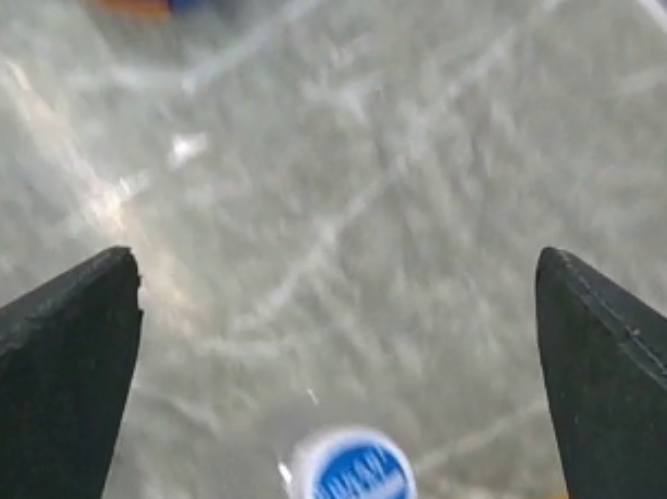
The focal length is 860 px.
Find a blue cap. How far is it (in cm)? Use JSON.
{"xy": [353, 491], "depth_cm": 21.8}
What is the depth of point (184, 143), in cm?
45.8
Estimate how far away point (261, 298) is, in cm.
43.9
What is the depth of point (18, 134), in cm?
44.6
